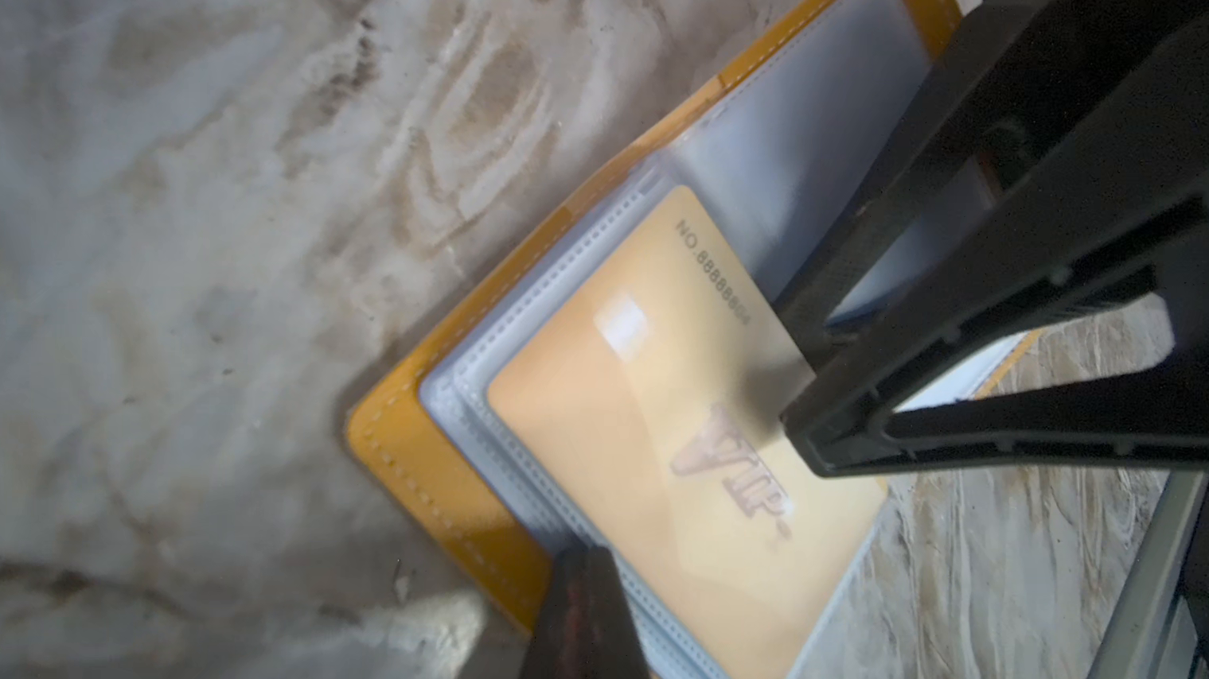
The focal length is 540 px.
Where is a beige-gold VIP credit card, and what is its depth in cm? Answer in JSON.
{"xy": [641, 395], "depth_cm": 9.8}
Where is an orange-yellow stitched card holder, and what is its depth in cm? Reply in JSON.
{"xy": [397, 441], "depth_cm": 8.6}
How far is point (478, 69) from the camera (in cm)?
11.1
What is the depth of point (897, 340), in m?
0.09
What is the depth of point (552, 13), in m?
0.12
